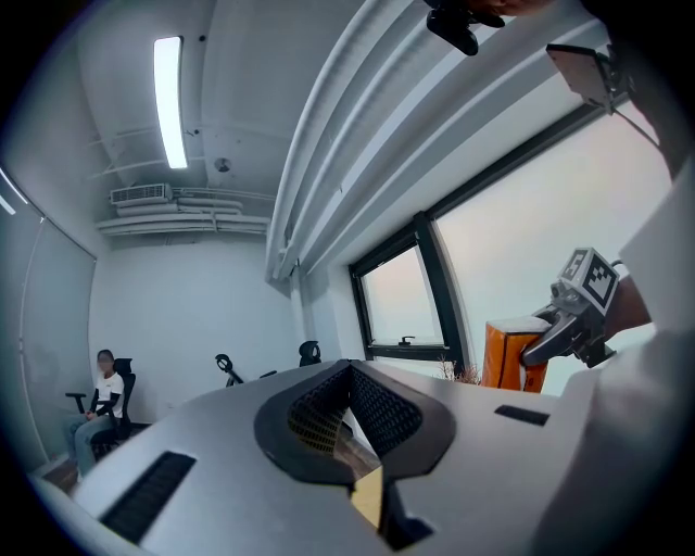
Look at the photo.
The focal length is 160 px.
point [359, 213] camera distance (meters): 1.15
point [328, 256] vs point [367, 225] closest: point [367, 225]
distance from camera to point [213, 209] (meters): 1.71
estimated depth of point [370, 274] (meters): 1.58
